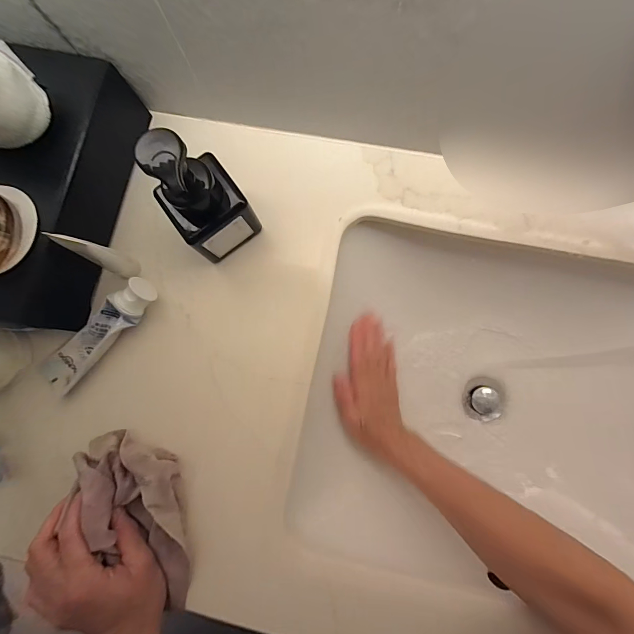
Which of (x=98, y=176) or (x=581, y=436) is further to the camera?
(x=581, y=436)

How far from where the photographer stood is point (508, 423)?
0.47m

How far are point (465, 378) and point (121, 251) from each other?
46.4 centimetres

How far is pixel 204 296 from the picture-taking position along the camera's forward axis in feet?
1.18

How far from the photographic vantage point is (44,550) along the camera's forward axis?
28.6 cm

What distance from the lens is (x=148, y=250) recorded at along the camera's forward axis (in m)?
0.38

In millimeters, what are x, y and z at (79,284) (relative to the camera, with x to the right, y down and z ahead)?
(-243, -33, 348)

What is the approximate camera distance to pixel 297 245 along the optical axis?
364 mm

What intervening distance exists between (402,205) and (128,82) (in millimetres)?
311

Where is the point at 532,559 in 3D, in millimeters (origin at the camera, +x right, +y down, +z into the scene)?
(183, 207, 290)

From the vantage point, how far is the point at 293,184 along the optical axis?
1.219 ft

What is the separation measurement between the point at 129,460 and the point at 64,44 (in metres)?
0.40

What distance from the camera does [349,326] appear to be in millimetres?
427

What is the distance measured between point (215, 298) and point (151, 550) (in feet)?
0.79

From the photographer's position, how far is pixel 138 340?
13.97 inches

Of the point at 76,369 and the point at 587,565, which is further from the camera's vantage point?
the point at 76,369

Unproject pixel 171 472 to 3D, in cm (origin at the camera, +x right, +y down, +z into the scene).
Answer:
(-13.3, 14.2, 31.0)

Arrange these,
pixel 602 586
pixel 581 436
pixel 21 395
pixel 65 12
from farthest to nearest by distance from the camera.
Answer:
pixel 581 436, pixel 21 395, pixel 65 12, pixel 602 586

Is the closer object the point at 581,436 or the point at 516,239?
the point at 516,239

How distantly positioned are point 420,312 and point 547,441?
0.772 ft

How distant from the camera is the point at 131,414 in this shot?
0.36 m

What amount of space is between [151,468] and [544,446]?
47.1cm

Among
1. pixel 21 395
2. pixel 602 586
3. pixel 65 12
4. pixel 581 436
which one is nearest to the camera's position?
pixel 602 586
